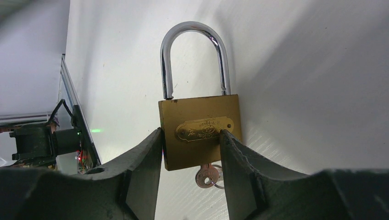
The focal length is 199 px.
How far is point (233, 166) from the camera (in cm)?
9.5
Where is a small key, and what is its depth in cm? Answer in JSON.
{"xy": [207, 176], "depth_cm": 16.8}
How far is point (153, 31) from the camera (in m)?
0.249
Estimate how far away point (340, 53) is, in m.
0.115
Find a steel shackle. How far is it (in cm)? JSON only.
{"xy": [193, 25], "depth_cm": 16.3}
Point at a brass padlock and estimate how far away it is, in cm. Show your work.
Location: (201, 131)
Edges: (189, 21), (204, 163)
Size in the image = √((204 − 189)² + (163 − 21)²) = 143 px
Physical size ≈ 11.5 cm
Distance = focal length × physical size ÷ size in the image = 199 × 11.5 ÷ 143 = 16.0 cm
